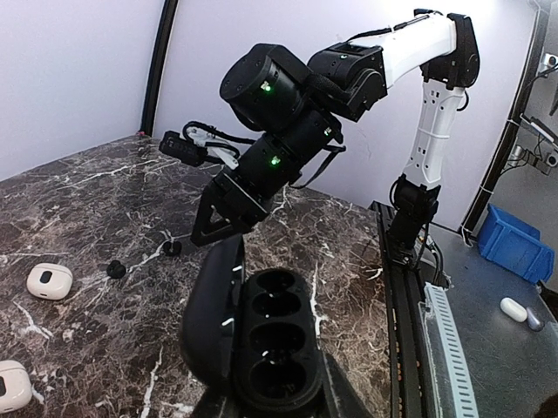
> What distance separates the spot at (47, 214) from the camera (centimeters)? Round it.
Around 37 cm
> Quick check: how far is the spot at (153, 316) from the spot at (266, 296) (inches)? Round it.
Around 10 in
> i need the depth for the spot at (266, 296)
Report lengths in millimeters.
Around 95 mm
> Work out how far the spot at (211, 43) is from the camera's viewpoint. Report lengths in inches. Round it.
Around 29 in
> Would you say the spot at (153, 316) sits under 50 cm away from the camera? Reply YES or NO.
YES
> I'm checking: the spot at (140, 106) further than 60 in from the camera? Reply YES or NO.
NO
